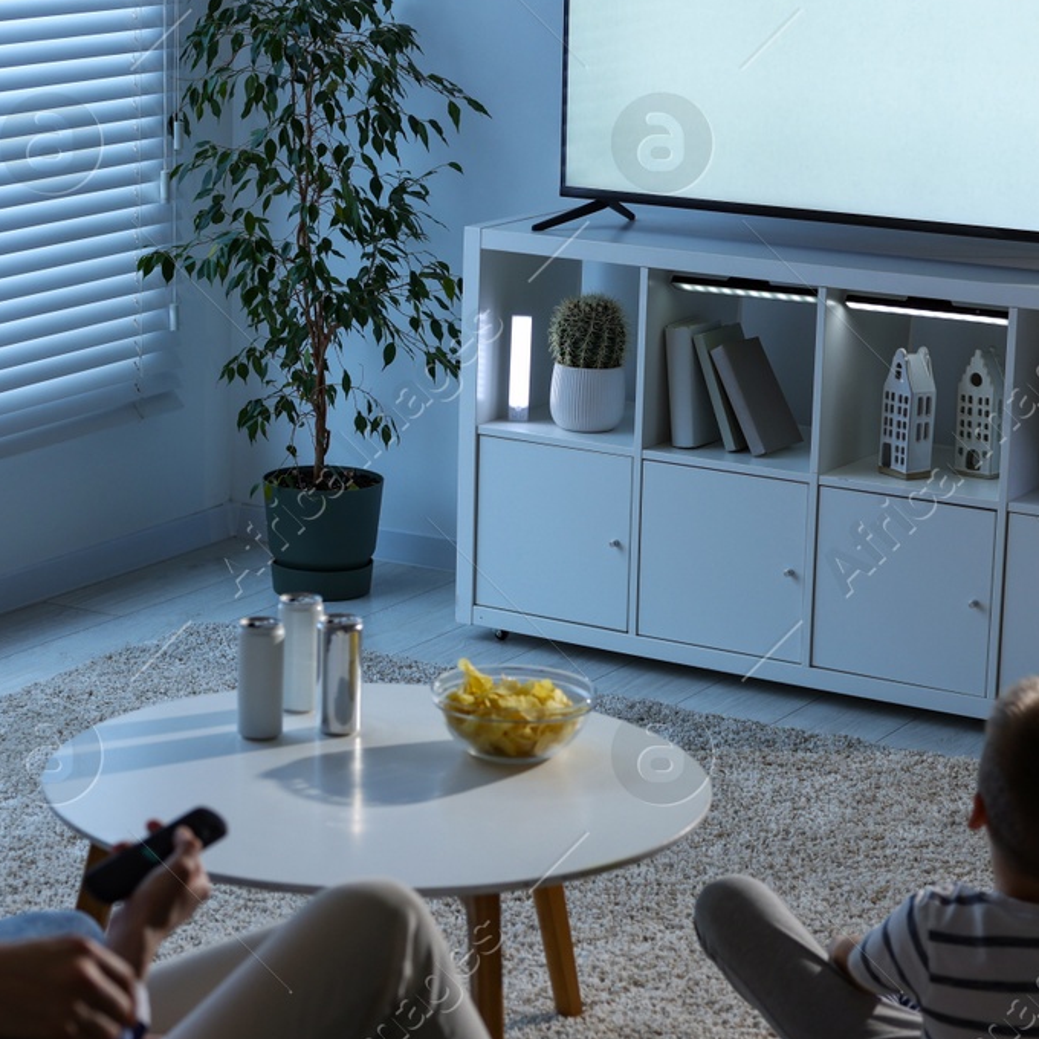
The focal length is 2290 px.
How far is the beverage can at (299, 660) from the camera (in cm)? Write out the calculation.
Edge pixels: (301, 591), (301, 714)
Actual size ≈ 16.5 cm
Apparent size = 714 − 591 = 123 px
Distance from the camera = focal length × actual size ÷ apparent size = 2290 × 16.5 ÷ 123 = 307.2 cm
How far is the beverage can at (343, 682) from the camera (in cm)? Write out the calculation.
Edge pixels: (341, 614), (339, 737)
Actual size ≈ 16.3 cm
Apparent size = √((341 − 339)² + (737 − 614)²) = 123 px
Distance from the camera = focal length × actual size ÷ apparent size = 2290 × 16.3 ÷ 123 = 303.5 cm
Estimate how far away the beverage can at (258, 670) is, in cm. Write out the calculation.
Edge pixels: (262, 615), (258, 740)
Actual size ≈ 16.4 cm
Apparent size = √((262 − 258)² + (740 − 615)²) = 125 px
Distance from the camera = focal length × actual size ÷ apparent size = 2290 × 16.4 ÷ 125 = 300.4 cm
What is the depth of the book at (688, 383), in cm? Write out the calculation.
Edge pixels: (687, 319), (694, 447)
Actual size ≈ 24.6 cm
Apparent size = √((694 − 687)² + (447 − 319)²) = 128 px
Distance from the camera = focal length × actual size ÷ apparent size = 2290 × 24.6 ÷ 128 = 440.1 cm
